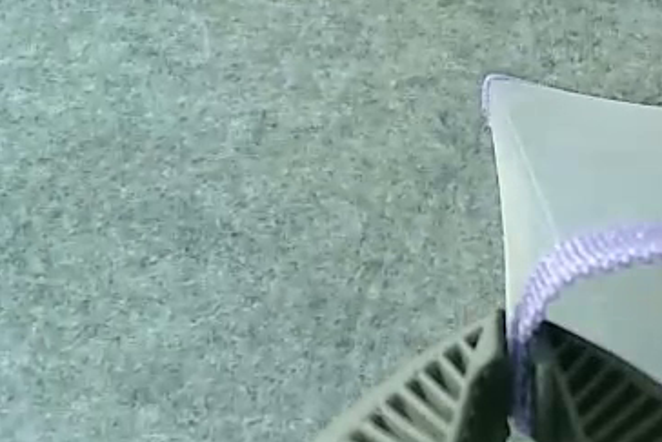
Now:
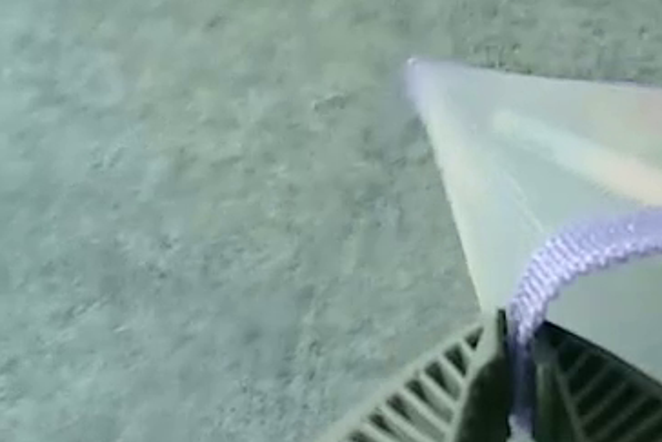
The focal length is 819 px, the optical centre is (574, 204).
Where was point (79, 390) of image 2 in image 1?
[145, 338]
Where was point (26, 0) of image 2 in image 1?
out of view
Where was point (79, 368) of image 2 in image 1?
[147, 316]
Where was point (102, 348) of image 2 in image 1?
[171, 299]
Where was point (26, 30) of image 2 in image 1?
out of view
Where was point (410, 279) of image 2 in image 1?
[473, 262]
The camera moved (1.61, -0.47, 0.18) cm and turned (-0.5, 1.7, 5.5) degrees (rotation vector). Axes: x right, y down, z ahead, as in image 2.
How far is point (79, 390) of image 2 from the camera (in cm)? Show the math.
Match in image 1: (145, 338)
Lens distortion: small
With the camera's turn undone = (145, 338) rotated by (0.5, -1.7, -5.5) degrees = (129, 375)
Parallax in x = 129 − 79 = 50 px
Pixels from centre = 129 − 574 = -445 px
Depth = (focal length × move right − pixels from centre × move ahead) ÷ parallax = (819 × 1.61 − (-445) × 0.18) ÷ 50 = (1318.59 − (-80.1)) ÷ 50 = 1398.69 ÷ 50 = 28.0 cm
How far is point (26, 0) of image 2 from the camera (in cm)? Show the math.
Match in image 1: out of view, so can't triangulate
Depth by eye ≈ 32.3 cm
